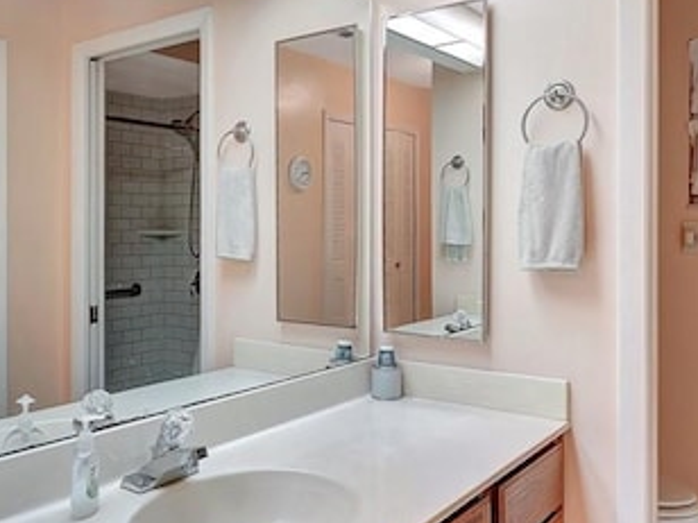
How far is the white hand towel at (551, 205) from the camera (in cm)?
178.0
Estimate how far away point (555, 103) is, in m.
1.80
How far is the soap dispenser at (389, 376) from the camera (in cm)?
206.6
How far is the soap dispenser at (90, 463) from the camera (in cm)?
121.7
